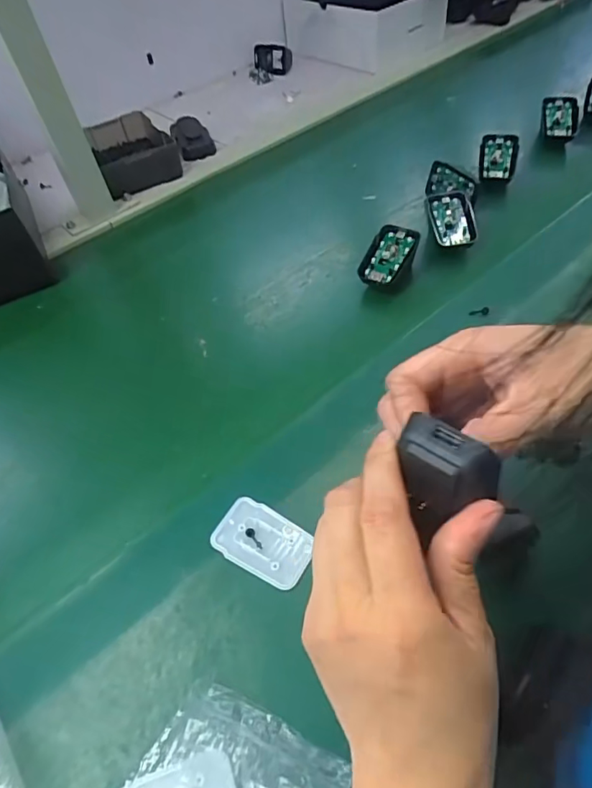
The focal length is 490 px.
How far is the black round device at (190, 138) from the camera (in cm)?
74.4
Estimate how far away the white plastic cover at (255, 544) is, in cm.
35.1
